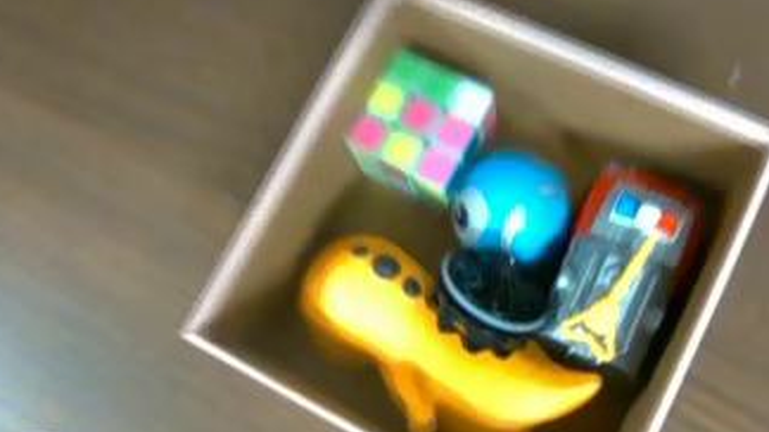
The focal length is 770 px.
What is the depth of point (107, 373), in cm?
42.7
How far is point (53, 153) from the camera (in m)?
0.468
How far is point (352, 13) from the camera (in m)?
0.472
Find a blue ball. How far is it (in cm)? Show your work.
Pixel: (511, 210)
Opposite edges: (458, 189), (568, 220)
Size in the image = sqrt((568 - 458)^2 + (220 - 189)^2) = 114 px
Real size: about 5.5 cm
Distance = focal length * real size / size in the image = 770 * 5.5 / 114 = 37.1 cm
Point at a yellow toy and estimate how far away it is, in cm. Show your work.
Pixel: (478, 397)
Opposite edges: (304, 279), (535, 425)
Size in the image = sqrt((535 - 304)^2 + (425 - 279)^2) = 273 px
Real size: about 12.4 cm
Distance = focal length * real size / size in the image = 770 * 12.4 / 273 = 35.0 cm
